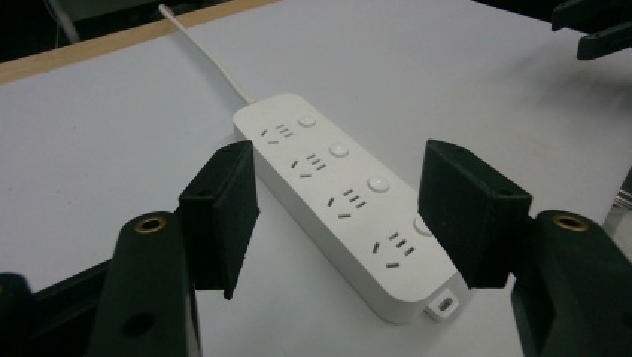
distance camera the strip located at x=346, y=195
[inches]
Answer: The depth is 8.5 inches.
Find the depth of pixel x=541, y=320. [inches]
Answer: It's roughly 2.6 inches from the lens.
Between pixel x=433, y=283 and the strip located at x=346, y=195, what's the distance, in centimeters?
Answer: approx 7.5 centimeters
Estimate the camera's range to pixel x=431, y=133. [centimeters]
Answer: It's roughly 31.2 centimeters from the lens.
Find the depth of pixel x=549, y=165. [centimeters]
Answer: Looks like 28.6 centimeters.
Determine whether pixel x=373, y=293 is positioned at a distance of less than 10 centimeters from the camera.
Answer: No.
